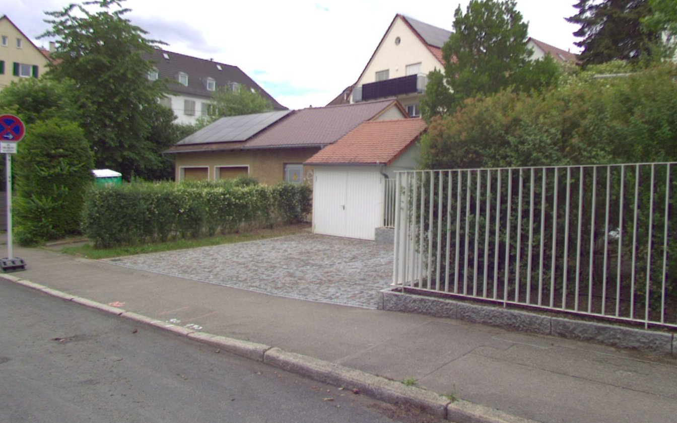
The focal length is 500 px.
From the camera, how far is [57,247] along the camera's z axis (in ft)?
44.3

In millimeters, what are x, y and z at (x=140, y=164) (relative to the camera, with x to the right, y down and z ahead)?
(-11416, -2622, 28896)

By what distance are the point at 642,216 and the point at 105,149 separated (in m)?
28.1

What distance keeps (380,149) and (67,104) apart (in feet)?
56.6

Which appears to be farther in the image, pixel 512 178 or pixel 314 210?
pixel 314 210

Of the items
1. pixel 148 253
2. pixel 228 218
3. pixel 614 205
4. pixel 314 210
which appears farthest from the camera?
pixel 314 210

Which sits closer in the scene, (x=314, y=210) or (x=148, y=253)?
(x=148, y=253)

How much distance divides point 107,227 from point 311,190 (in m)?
7.55

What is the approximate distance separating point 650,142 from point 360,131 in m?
13.9

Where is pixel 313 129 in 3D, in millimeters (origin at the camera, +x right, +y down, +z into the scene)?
(-1019, -3264, 20270)

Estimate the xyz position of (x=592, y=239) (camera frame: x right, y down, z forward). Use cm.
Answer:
(271, 29, 540)

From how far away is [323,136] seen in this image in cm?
1893

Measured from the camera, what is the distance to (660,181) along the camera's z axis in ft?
14.8

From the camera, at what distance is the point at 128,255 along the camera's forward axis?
40.0 ft

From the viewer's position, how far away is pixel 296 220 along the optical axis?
1854 centimetres

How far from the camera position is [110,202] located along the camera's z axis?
505 inches

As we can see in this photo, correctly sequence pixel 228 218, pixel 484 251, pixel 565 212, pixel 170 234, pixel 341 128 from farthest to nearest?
pixel 341 128 > pixel 228 218 > pixel 170 234 > pixel 484 251 > pixel 565 212

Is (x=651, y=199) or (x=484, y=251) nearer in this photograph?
(x=651, y=199)

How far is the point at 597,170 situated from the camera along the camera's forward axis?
5.24 meters

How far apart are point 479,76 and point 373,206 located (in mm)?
4872

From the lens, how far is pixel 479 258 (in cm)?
602

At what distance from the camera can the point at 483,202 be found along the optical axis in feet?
19.7

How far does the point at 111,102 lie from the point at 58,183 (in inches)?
589
